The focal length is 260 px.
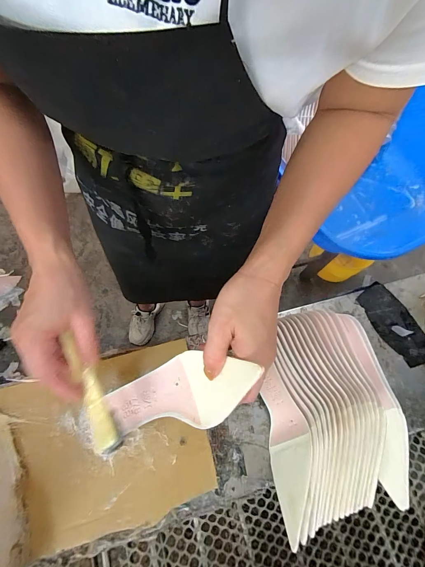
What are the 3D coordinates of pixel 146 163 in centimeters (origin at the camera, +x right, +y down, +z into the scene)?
(-7.7, -14.1, 31.2)

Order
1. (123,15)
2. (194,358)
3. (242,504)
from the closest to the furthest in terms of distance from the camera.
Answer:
(123,15) → (194,358) → (242,504)

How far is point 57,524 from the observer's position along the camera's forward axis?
301 millimetres

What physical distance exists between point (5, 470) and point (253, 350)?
1.053 feet

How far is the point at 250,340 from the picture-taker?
0.212 m

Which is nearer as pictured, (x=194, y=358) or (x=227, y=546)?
(x=194, y=358)

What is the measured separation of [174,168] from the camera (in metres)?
0.302

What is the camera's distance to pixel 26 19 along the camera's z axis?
0.137 meters

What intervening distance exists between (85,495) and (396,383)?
481 mm

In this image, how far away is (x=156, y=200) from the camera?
0.364 meters

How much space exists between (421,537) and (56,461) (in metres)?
0.514

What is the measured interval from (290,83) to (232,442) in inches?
17.02

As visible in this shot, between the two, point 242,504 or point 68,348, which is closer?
point 68,348

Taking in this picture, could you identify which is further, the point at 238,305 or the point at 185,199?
the point at 185,199

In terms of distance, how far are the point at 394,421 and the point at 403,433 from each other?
0.018 m

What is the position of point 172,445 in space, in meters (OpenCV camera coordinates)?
(-0.050, 0.202, 0.330)

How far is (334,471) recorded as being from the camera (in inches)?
13.14

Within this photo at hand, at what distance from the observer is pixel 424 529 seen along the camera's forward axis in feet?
1.245

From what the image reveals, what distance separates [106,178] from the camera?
0.345m

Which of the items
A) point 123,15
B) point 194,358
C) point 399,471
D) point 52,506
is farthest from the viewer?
point 399,471

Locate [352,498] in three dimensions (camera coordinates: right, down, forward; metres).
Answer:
(0.171, 0.263, 0.323)

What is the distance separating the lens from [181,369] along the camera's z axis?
298mm

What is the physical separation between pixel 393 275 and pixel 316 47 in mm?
1471
